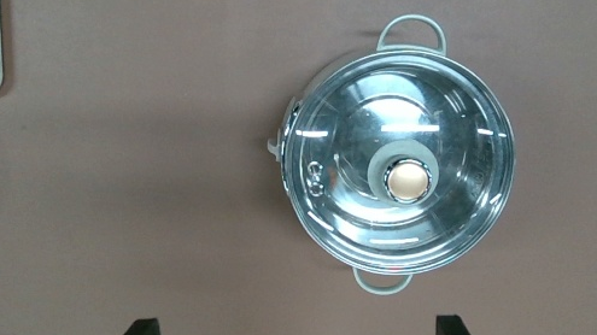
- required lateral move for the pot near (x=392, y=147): right
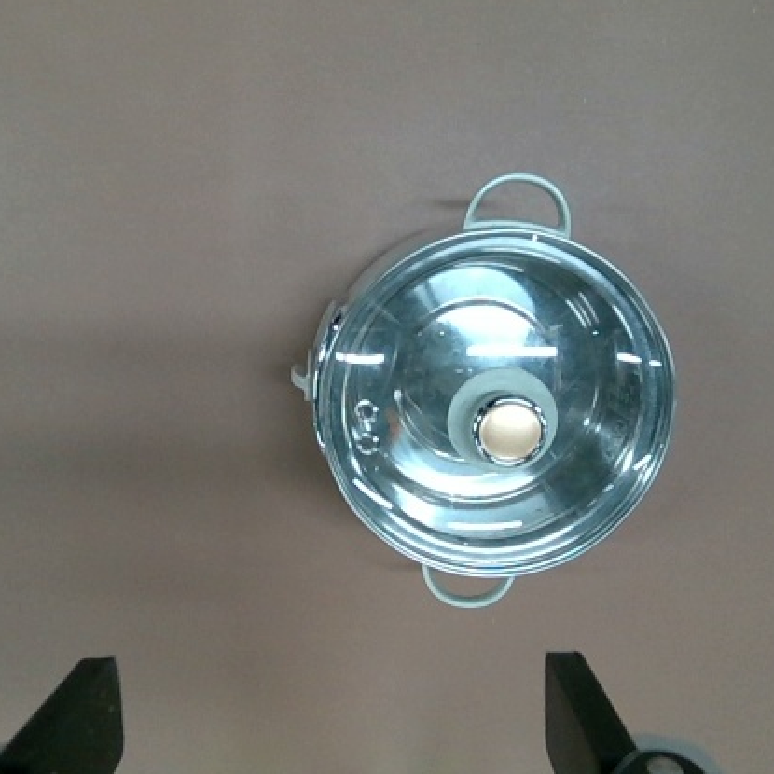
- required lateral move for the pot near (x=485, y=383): right
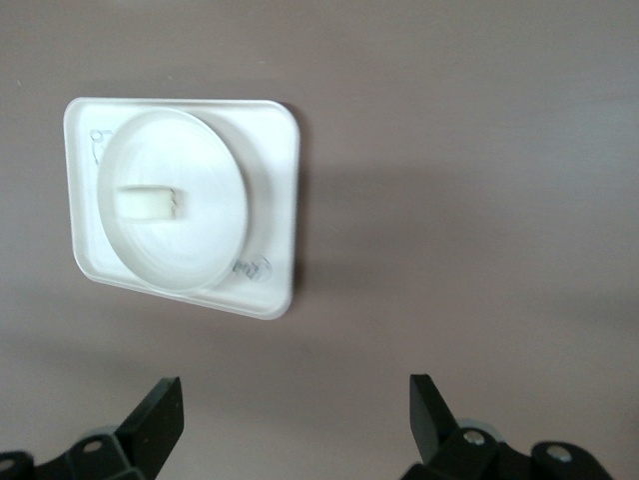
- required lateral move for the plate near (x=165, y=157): left
